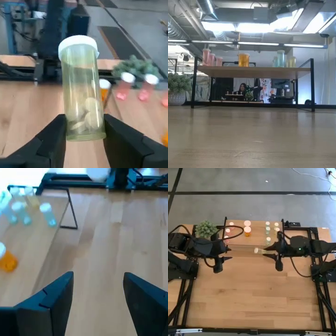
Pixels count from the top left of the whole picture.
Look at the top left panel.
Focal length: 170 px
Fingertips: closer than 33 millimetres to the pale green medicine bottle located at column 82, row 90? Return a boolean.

True

